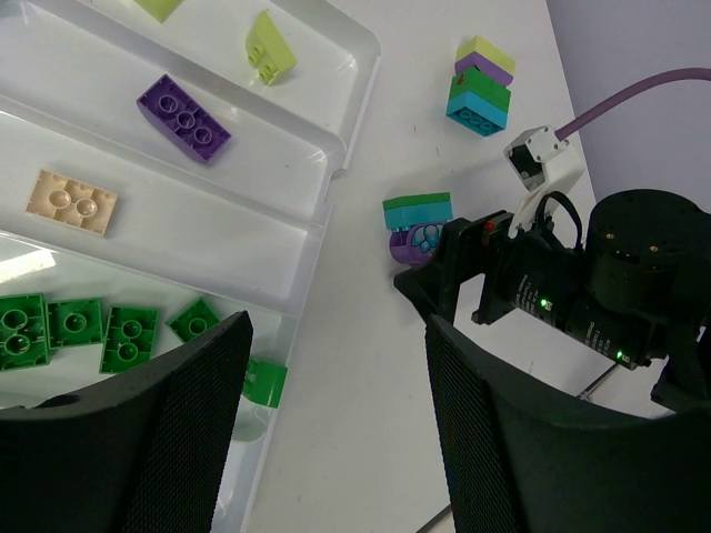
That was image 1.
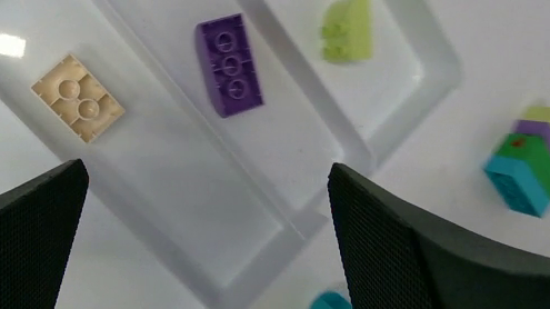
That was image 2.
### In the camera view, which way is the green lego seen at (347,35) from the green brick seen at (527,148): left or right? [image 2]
Left.

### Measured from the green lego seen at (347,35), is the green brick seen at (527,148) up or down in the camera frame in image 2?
Down.

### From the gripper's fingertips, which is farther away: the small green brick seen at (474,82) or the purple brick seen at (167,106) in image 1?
The small green brick.

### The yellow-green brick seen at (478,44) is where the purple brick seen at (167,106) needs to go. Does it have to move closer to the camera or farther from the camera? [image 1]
Farther.

